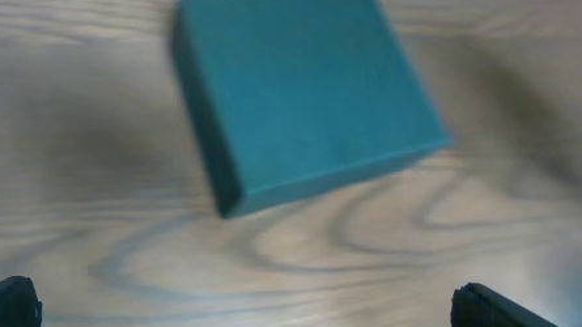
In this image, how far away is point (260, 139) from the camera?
32.2 centimetres

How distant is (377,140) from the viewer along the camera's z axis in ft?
1.187

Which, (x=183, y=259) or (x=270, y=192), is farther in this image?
(x=183, y=259)

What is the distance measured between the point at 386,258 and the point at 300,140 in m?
0.163

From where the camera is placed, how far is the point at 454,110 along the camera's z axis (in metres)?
0.530

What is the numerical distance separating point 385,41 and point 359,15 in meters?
0.035

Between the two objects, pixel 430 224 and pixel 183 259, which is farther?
pixel 430 224

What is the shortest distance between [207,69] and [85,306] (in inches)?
8.04

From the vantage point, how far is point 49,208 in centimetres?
32.3

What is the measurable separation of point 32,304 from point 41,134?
0.300 metres

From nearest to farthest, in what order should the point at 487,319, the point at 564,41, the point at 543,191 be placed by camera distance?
1. the point at 487,319
2. the point at 543,191
3. the point at 564,41

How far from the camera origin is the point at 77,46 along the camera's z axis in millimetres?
381

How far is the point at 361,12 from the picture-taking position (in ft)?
1.354

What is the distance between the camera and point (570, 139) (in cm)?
58.7

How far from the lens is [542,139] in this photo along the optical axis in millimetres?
567

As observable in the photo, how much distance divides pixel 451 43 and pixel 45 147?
499 mm

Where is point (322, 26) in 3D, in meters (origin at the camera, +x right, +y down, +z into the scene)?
(0.028, -0.124, 0.387)

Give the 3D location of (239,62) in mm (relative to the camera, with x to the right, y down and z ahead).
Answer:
(-42, -83, 341)

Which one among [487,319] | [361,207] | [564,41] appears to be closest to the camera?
[487,319]

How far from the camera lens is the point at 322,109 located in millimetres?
353

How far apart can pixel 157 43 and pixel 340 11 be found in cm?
18.2

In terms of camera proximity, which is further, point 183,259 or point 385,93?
point 385,93

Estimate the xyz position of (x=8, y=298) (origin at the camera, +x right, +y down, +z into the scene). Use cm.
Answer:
(-5.7, 2.7, 8.0)
